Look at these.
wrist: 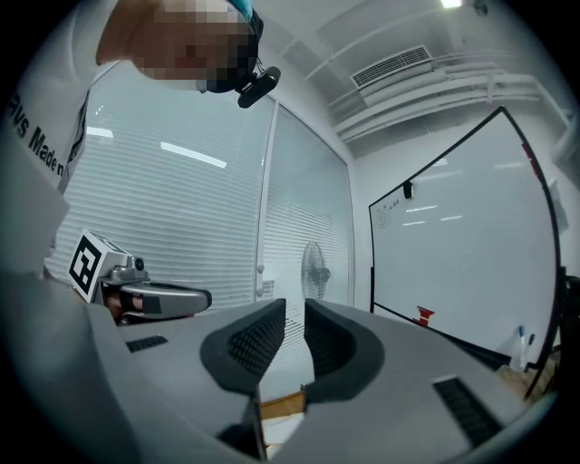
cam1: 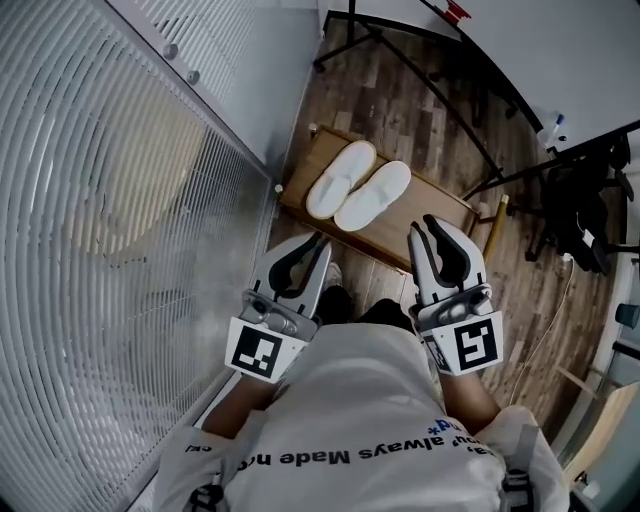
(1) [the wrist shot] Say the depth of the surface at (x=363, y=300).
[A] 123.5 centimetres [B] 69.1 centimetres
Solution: A
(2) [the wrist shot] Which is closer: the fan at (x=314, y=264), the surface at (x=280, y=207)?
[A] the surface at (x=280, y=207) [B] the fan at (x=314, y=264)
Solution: A
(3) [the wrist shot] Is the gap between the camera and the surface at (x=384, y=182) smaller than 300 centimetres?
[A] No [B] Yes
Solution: B
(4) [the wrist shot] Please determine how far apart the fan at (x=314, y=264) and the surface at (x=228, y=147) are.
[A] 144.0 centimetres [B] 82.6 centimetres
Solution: B
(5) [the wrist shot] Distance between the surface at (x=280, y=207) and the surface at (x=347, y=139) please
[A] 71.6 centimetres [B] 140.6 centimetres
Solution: B
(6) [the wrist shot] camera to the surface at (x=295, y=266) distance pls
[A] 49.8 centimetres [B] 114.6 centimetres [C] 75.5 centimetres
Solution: C
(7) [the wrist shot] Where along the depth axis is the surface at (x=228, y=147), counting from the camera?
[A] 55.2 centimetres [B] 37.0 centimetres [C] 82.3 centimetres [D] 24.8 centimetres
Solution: A
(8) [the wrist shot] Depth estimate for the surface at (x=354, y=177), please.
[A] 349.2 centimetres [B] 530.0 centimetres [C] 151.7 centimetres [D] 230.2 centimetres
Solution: C
